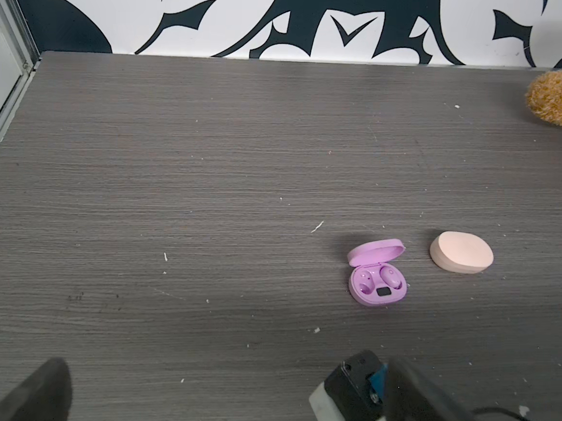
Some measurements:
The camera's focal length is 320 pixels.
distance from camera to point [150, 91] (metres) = 0.506
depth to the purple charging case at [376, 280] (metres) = 0.378
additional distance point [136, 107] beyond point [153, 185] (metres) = 0.073
